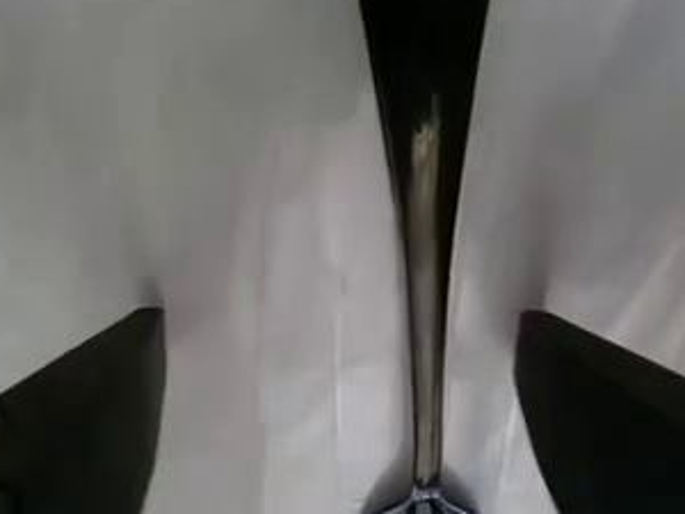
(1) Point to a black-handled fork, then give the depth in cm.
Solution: <423, 261>, 11 centimetres
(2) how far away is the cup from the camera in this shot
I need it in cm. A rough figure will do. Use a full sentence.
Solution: I don't see the cup anywhere in the frame.
